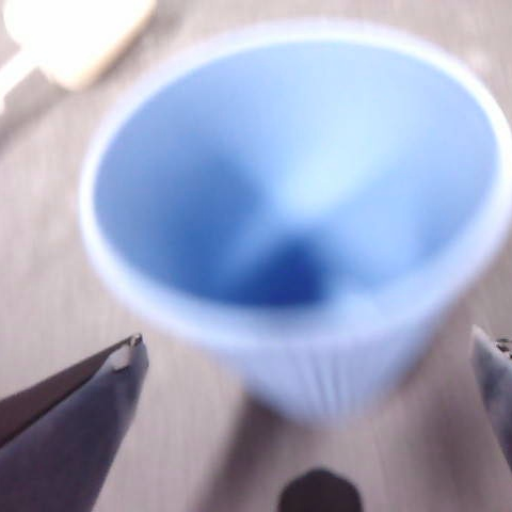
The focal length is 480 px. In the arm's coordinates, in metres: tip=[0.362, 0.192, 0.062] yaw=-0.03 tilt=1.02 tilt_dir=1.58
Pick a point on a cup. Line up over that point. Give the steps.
Cup: at (304, 213)
Spot straight below the gripper: (317, 402)
Gap right in the picture: about -0.002 m
Gap up in the picture: about 0.040 m
Picture right, in the arm's axes = (cos(yaw), sin(yaw)) = (cos(-0.03), sin(-0.03)) = (1.000, -0.030)
Picture up, in the arm's axes = (-sin(yaw), cos(yaw)) = (0.030, 1.000)
Move = gap right * picture right + gap up * picture up = -0.002 * (1.000, -0.030) + 0.040 * (0.030, 1.000) = (-0.001, 0.040) m
Goal = tip + move = (0.362, 0.192) + (-0.001, 0.040) = (0.361, 0.232) m
Distance to move = sqrt((-0.001)^2 + 0.040^2) = 0.040 m
Lined up before moving (within 0.02 m)? 0.040 >= 0.02, so no
